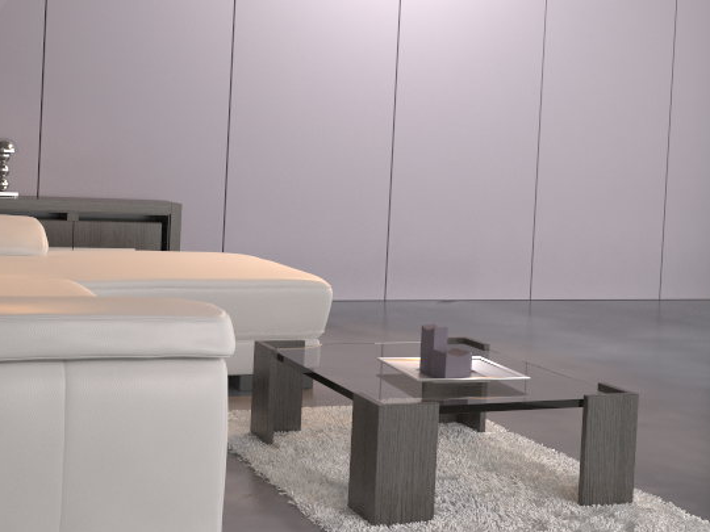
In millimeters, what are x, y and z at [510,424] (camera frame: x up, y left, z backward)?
(-508, -500, -3749)

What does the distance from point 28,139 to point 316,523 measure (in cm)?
393

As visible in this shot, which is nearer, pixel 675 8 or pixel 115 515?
pixel 115 515

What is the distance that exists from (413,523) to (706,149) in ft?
18.7

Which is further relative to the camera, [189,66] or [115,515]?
[189,66]

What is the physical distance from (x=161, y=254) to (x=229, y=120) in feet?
6.50

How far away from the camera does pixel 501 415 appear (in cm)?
388

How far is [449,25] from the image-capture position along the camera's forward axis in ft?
22.6

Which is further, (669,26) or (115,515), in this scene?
(669,26)

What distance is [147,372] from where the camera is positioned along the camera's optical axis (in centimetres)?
210

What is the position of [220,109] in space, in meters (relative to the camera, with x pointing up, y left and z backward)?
(0.86, 0.74, -6.42)

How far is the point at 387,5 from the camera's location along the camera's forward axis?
6726 mm

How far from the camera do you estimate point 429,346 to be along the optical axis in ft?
9.96

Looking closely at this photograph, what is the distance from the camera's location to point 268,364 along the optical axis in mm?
3298

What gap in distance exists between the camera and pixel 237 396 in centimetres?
402

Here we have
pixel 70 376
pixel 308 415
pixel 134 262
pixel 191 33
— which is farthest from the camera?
pixel 191 33

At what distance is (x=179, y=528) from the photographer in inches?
84.1

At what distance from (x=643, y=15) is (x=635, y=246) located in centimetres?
151

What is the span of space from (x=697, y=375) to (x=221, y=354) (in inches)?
126

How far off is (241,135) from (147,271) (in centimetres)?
259

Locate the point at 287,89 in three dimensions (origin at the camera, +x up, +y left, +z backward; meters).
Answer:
(1.00, 0.38, -6.55)

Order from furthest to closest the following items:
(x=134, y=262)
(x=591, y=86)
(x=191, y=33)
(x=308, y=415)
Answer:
(x=591, y=86) → (x=191, y=33) → (x=134, y=262) → (x=308, y=415)

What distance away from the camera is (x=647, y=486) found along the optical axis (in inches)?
121
